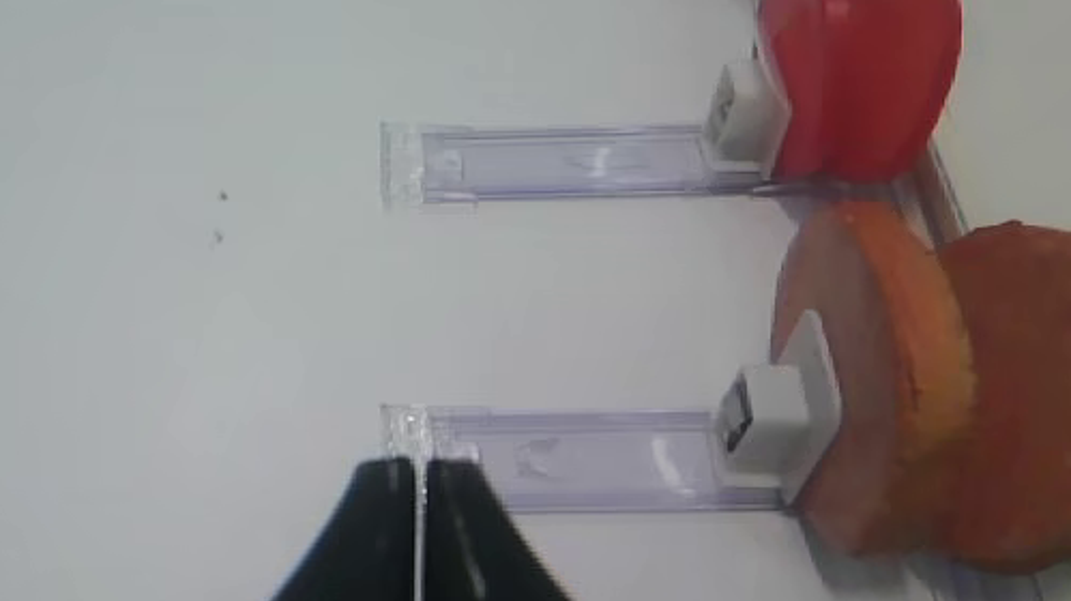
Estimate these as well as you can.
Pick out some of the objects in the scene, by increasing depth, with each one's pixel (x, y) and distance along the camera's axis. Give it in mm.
brown round toy piece: [896, 335]; 254 mm
white plastic block: [773, 426]; 302 mm
white plastic block: [747, 119]; 385 mm
clear plastic rail: [421, 164]; 417 mm

